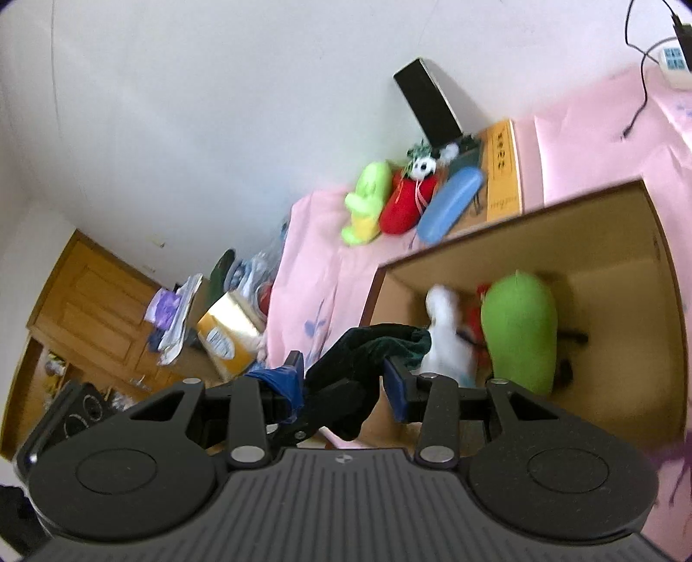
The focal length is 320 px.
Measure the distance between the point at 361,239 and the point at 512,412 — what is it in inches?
24.60

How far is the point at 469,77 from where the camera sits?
0.455m

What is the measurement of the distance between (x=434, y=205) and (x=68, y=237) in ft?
8.412

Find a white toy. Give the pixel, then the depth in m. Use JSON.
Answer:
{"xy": [445, 337], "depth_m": 0.336}

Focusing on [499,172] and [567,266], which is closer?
[567,266]

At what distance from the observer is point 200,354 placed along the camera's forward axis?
98.7 cm

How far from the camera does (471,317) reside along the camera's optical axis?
1.148 ft

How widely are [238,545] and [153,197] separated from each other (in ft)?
4.642

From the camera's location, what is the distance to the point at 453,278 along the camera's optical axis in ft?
1.218

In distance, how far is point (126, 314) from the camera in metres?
1.976

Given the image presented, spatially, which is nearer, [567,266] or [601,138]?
[567,266]

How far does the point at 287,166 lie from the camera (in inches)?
31.81

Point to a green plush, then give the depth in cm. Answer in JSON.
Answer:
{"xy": [519, 328], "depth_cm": 25.2}

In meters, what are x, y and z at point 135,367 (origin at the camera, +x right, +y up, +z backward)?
(-1.529, -0.627, -1.940)

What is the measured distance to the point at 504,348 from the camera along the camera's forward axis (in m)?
0.258

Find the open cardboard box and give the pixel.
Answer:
(649, 267)

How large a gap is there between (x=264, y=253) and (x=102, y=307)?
1784 millimetres

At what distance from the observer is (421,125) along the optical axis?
0.522 m

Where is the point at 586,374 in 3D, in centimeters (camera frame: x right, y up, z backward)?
(22.6, -8.6, -22.9)

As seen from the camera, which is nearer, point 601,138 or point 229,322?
point 601,138
